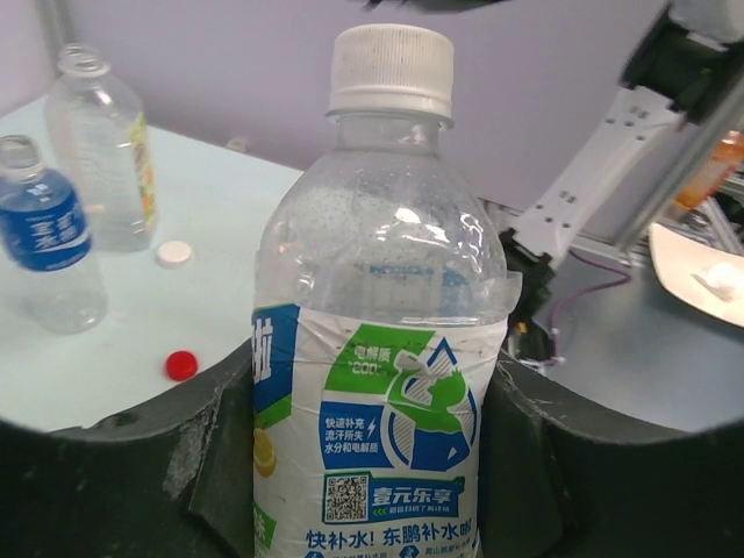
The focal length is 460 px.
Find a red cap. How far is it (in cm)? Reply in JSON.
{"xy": [180, 365], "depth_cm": 46.7}
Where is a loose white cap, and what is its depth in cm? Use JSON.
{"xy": [174, 252], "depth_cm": 57.0}
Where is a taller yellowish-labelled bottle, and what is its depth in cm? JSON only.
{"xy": [107, 151], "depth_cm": 47.1}
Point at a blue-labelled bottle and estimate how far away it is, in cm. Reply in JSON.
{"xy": [44, 238], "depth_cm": 38.4}
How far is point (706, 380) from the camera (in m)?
0.625
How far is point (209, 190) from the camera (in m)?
0.682
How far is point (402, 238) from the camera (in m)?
0.097
